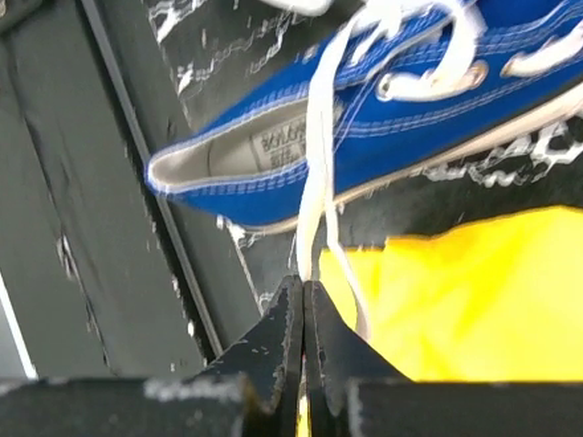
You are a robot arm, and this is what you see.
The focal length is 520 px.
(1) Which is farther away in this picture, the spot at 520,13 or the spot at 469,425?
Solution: the spot at 520,13
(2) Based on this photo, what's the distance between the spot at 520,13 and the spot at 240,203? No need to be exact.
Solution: about 14 centimetres
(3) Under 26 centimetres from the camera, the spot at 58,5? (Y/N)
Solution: N
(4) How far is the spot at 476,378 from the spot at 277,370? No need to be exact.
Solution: about 17 centimetres
